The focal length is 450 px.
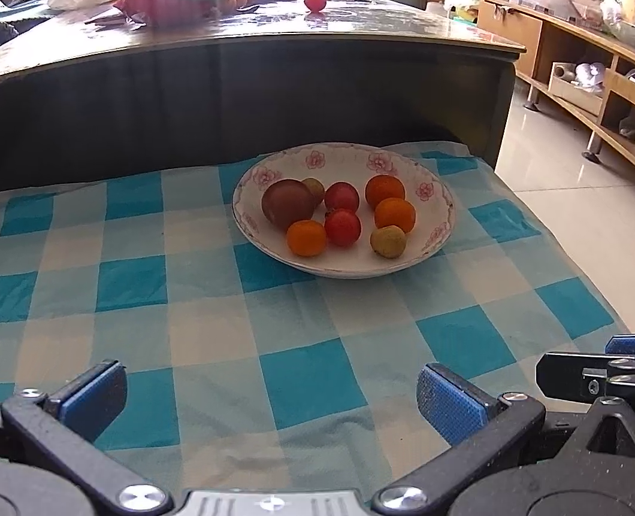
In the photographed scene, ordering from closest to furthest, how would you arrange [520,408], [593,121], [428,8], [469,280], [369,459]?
1. [520,408]
2. [369,459]
3. [469,280]
4. [593,121]
5. [428,8]

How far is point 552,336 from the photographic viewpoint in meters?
0.288

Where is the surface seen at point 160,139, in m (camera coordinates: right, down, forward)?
(-0.147, -0.113, 0.394)

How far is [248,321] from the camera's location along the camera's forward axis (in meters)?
0.294

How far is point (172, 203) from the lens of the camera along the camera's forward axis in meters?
0.384

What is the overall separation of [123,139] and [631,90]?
1.241 meters

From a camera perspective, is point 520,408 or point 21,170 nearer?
point 520,408

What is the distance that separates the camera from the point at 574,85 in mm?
1202

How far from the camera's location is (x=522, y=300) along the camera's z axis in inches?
12.37

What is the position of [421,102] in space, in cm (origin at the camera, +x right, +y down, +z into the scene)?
(11.2, -16.3, 44.4)

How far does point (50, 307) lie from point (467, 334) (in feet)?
0.982

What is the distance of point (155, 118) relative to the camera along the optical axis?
0.378m

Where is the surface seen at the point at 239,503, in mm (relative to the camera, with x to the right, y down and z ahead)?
(-11, 37, 60)

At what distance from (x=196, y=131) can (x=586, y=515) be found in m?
0.413

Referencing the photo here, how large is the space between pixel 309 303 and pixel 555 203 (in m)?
0.901

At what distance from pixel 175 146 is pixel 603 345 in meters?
0.409

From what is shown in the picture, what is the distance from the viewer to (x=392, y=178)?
372mm

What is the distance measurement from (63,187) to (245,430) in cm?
31.2

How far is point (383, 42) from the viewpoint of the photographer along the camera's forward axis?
1.261ft

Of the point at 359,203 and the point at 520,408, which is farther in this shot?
the point at 359,203

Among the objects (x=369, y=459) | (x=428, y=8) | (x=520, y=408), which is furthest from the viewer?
(x=428, y=8)

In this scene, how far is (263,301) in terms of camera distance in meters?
0.309

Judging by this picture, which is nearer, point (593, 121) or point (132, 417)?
point (132, 417)
